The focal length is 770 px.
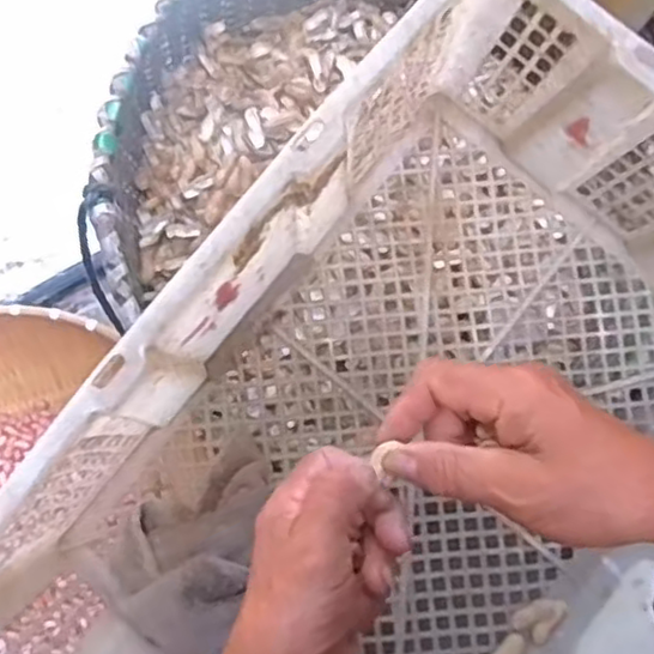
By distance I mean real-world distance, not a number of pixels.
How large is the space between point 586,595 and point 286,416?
243mm

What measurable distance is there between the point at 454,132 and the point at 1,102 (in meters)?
0.61

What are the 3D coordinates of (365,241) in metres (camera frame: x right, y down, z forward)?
(0.029, -0.064, 0.571)

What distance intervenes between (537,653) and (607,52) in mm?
399

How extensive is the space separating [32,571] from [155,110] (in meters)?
0.41

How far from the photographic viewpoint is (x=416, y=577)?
562 mm

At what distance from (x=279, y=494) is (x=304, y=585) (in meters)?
0.06

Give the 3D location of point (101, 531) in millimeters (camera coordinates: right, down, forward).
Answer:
(-161, 145, 543)

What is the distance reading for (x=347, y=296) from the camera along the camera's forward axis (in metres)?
0.57

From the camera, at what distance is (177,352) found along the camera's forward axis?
0.46 metres

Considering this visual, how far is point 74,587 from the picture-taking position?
49.8 cm

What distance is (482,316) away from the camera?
57.7cm

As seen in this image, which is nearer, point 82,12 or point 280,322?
point 280,322

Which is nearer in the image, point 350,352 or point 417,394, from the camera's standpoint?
point 417,394

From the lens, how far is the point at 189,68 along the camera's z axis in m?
0.70

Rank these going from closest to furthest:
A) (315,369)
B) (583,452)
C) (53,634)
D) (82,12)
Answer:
(583,452), (53,634), (315,369), (82,12)

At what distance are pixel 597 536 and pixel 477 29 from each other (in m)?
0.32

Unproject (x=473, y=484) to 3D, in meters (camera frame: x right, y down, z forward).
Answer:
(0.066, 0.071, 0.353)

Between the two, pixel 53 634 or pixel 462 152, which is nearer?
pixel 53 634

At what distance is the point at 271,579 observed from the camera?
0.34 meters

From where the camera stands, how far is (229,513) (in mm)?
522

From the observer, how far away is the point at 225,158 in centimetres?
63.6

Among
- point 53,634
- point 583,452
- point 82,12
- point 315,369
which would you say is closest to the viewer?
point 583,452
